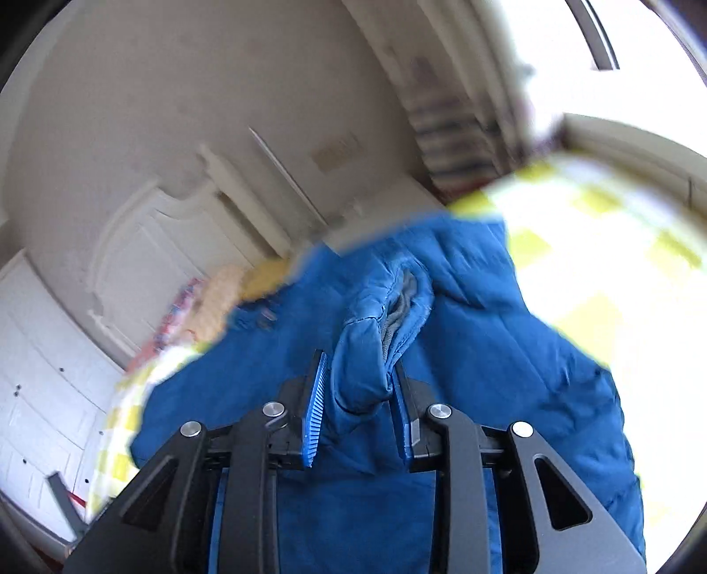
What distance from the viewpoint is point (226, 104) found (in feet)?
2.516

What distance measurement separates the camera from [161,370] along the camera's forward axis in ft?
1.472

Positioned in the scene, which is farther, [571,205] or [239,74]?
[239,74]

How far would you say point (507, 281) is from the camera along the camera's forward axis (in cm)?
16.4

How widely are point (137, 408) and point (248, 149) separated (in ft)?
3.033

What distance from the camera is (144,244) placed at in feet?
3.384

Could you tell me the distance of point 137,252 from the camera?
1.050 m

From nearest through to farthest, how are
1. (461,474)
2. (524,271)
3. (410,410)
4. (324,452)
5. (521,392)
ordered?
(461,474)
(410,410)
(521,392)
(324,452)
(524,271)

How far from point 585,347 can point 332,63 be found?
106.0 centimetres

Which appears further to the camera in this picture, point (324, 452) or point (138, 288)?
point (138, 288)

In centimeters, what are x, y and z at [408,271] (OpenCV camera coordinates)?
(3.7, -1.6, 19.5)

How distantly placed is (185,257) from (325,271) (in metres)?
1.078

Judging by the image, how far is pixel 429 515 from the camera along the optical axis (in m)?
0.102

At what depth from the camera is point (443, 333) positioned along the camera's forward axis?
169 mm

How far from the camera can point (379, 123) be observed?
86.7 centimetres

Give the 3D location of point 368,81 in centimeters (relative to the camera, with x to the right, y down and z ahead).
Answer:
(4.4, -76.0, 76.6)

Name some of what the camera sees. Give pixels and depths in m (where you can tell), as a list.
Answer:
- checked cover (596, 265)
- raised sleeve cuff (375, 335)
- jacket (508, 353): 0.131 m

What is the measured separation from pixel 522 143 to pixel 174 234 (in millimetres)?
1284
